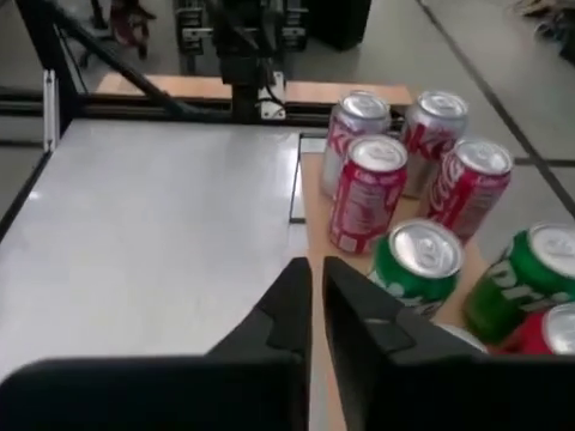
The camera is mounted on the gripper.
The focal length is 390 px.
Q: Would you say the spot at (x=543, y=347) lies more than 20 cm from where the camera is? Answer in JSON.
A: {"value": true}
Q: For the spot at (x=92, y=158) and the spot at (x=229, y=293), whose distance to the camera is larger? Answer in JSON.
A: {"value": "spot at (x=92, y=158)"}
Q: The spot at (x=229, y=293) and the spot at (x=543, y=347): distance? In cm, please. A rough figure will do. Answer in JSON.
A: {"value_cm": 40}
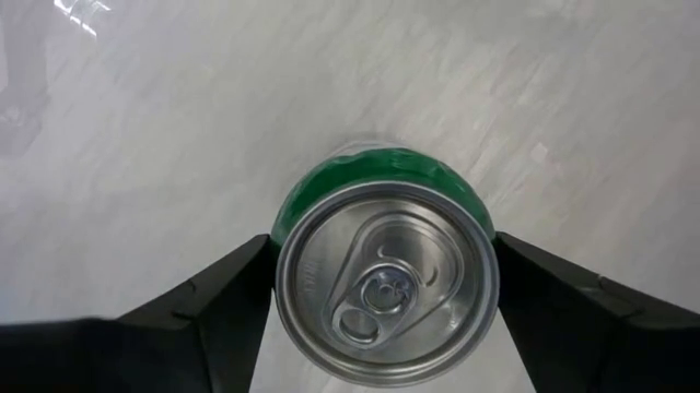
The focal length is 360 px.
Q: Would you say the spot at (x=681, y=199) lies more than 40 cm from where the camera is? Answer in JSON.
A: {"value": false}
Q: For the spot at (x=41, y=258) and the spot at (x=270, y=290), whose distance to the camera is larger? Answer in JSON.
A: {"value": "spot at (x=41, y=258)"}
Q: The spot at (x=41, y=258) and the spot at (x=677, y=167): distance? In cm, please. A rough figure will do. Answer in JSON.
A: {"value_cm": 40}
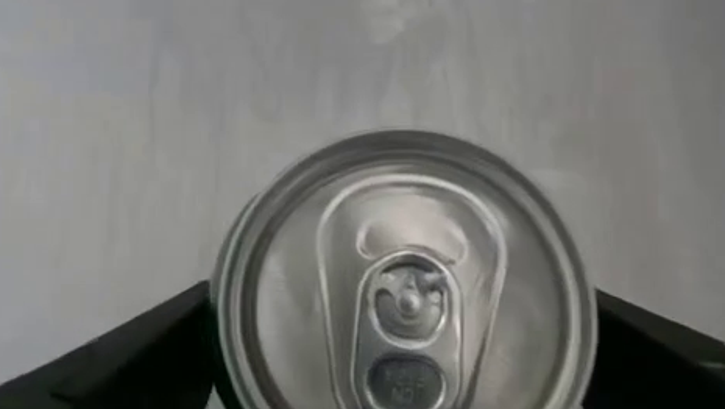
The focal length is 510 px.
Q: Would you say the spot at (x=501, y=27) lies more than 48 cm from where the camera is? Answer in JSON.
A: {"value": false}
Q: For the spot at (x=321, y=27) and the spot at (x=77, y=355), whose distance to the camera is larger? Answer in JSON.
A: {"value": "spot at (x=321, y=27)"}
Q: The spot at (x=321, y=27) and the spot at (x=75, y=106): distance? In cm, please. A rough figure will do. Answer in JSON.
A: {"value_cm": 11}
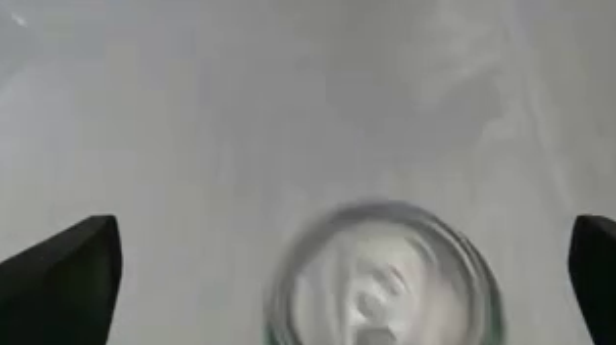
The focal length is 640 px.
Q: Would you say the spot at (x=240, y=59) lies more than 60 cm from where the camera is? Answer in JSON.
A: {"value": false}
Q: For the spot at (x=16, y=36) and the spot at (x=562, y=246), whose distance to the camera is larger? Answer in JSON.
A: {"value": "spot at (x=16, y=36)"}
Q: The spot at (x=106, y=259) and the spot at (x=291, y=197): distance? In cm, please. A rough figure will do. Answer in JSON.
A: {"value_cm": 23}
